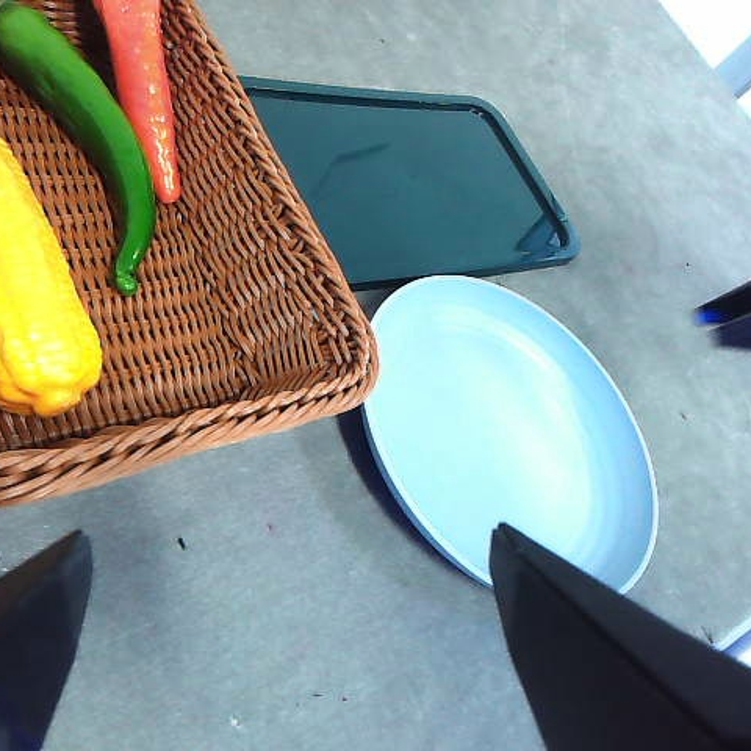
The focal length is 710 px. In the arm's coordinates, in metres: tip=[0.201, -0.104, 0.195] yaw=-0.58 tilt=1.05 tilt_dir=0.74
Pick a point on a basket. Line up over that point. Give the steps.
Basket: pixel (282, 335)
Spot straight below the gripper: (99, 736)
Error right in the picture ≈ 0.051 m
Error up in the picture ≈ 0.171 m
Picture right, in the arm's axes = (cos(yaw), sin(yaw)) = (cos(-0.58), sin(-0.58)) = (0.836, -0.548)
Picture up, in the arm's axes = (-sin(yaw), cos(yaw)) = (0.548, 0.836)
Move = error right * picture right + error up * picture up = 0.051 * (0.836, -0.548) + 0.171 * (0.548, 0.836) = (0.136, 0.115) m
Goal = tip + move = (0.201, -0.104) + (0.136, 0.115) = (0.337, 0.011) m
Length of the move = sqrt(0.136^2 + 0.115^2) = 0.178 m
Lined up already (within 0.02 m)? 0.178 >= 0.02, so no
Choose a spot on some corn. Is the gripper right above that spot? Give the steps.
Corn: pixel (5, 271)
Spot straight below the gripper: (99, 736)
Error right in the picture ≈ -0.071 m
Error up in the picture ≈ 0.140 m
Picture right, in the arm's axes = (cos(yaw), sin(yaw)) = (cos(-0.58), sin(-0.58)) = (0.836, -0.548)
Picture up, in the arm's axes = (-sin(yaw), cos(yaw)) = (0.548, 0.836)
Move = error right * picture right + error up * picture up = -0.071 * (0.836, -0.548) + 0.140 * (0.548, 0.836) = (0.017, 0.156) m
Goal = tip + move = (0.201, -0.104) + (0.017, 0.156) = (0.218, 0.052) m
Length of the move = sqrt(0.017^2 + 0.156^2) = 0.157 m
Lined up (within 0.02 m)? 0.157 >= 0.02, so no
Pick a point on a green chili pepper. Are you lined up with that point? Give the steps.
Green chili pepper: pixel (86, 118)
Spot straight below the gripper: (99, 736)
Error right in the picture ≈ -0.060 m
Error up in the picture ≈ 0.262 m
Picture right, in the arm's axes = (cos(yaw), sin(yaw)) = (cos(-0.58), sin(-0.58)) = (0.836, -0.548)
Picture up, in the arm's axes = (-sin(yaw), cos(yaw)) = (0.548, 0.836)
Move = error right * picture right + error up * picture up = -0.060 * (0.836, -0.548) + 0.262 * (0.548, 0.836) = (0.093, 0.252) m
Goal = tip + move = (0.201, -0.104) + (0.093, 0.252) = (0.294, 0.148) m
Length of the move = sqrt(0.093^2 + 0.252^2) = 0.269 m
Lined up (within 0.02 m)? 0.269 >= 0.02, so no
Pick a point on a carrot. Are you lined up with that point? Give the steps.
Carrot: pixel (144, 86)
Spot straight below the gripper: (99, 736)
Error right in the picture ≈ -0.037 m (as if seen from straight overhead; perspective puts the point's pixel right of the landing spot)
Error up in the picture ≈ 0.286 m
Picture right, in the arm's axes = (cos(yaw), sin(yaw)) = (cos(-0.58), sin(-0.58)) = (0.836, -0.548)
Picture up, in the arm's axes = (-sin(yaw), cos(yaw)) = (0.548, 0.836)
Move = error right * picture right + error up * picture up = -0.037 * (0.836, -0.548) + 0.286 * (0.548, 0.836) = (0.126, 0.259) m
Goal = tip + move = (0.201, -0.104) + (0.126, 0.259) = (0.327, 0.155) m
Length of the move = sqrt(0.126^2 + 0.259^2) = 0.288 m
Lined up (within 0.02 m)? 0.288 >= 0.02, so no
